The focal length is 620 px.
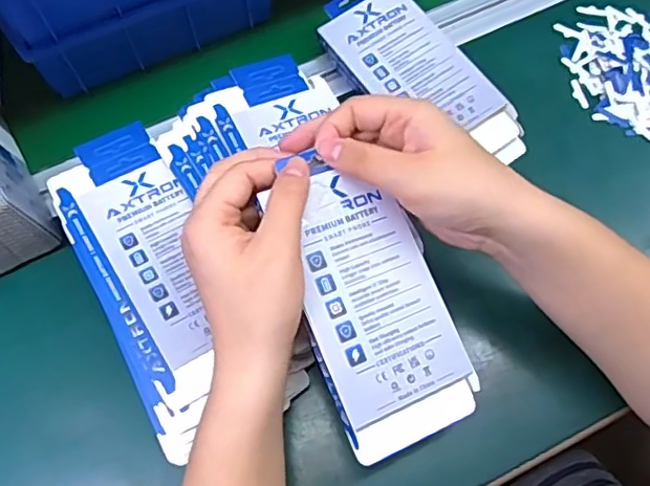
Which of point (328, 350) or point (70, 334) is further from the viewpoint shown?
point (70, 334)

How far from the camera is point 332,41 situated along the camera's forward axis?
1.542ft

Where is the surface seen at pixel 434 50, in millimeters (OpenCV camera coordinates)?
(83, -146, 466)

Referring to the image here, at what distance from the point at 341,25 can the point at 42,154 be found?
254mm

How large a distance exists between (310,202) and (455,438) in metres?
0.187

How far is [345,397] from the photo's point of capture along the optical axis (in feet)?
1.050

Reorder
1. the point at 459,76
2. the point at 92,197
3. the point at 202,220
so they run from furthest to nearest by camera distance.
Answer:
the point at 459,76
the point at 92,197
the point at 202,220

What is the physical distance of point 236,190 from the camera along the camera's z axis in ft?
1.080

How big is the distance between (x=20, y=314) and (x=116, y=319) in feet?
0.312

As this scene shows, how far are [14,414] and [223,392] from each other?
0.189 metres

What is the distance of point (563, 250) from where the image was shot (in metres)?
0.335

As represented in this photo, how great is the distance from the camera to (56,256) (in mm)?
433

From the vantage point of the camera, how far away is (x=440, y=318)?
0.345 m

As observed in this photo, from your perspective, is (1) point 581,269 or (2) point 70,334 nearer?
(1) point 581,269

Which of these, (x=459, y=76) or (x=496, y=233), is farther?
(x=459, y=76)

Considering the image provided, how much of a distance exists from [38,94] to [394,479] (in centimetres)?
39.7

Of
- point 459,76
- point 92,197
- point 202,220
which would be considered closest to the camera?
point 202,220

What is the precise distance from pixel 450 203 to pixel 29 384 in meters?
0.304

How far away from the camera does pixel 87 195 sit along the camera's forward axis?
402 millimetres

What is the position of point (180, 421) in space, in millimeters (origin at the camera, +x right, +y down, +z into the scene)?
(-84, 105, 360)

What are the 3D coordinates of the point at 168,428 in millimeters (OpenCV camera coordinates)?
(-91, 109, 359)

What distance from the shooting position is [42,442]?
40.4 cm

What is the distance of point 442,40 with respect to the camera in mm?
470
